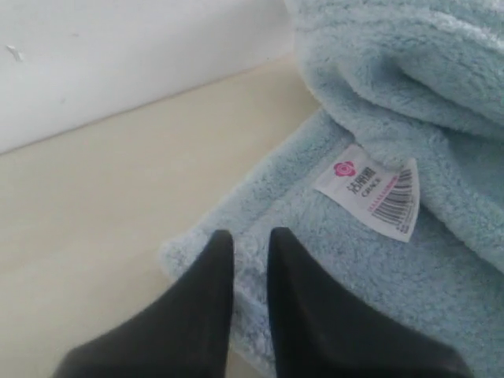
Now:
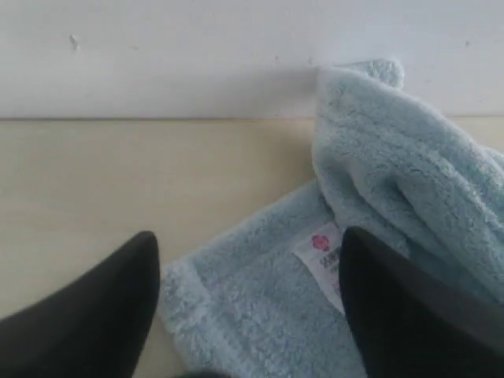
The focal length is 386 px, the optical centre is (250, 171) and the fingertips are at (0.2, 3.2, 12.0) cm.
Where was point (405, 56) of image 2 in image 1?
out of view
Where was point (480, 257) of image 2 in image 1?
out of view
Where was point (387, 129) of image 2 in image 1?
[360, 8]
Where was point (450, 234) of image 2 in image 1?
[482, 100]
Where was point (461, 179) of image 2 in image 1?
[469, 27]
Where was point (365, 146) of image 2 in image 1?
[343, 38]
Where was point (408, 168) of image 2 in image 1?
[399, 42]
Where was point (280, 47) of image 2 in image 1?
out of view
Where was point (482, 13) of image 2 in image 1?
out of view
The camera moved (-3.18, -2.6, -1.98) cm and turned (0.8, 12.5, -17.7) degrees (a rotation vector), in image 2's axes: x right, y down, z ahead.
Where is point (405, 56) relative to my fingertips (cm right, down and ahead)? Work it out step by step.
In image 1: out of view, so can't triangulate
Depth ≈ 21.6 cm
Right of the camera = (x - centre x) · depth / focal length = (405 - 250) · 21.6 / 386 = 8.7 cm
Down from the camera = (y - centre y) · depth / focal length = (56 - 171) · 21.6 / 386 = -6.4 cm
Offset = (right, down, depth) - fingertips = (8.7, -6.4, 21.6) - (0.2, 3.2, 12.0) = (8.5, -9.6, 9.6) cm
If I closed now, would that point be between the fingertips? no
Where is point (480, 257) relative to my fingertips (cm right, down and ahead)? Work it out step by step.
In image 1: out of view, so can't triangulate
Depth ≈ 15.2 cm
Right of the camera ≈ 8.9 cm
Down from the camera ≈ 3.4 cm
Offset = (right, down, depth) - fingertips = (8.9, 3.4, 15.2) - (0.2, 3.2, 12.0) = (8.7, 0.2, 3.2) cm
If I closed now, would that point be between the fingertips? no
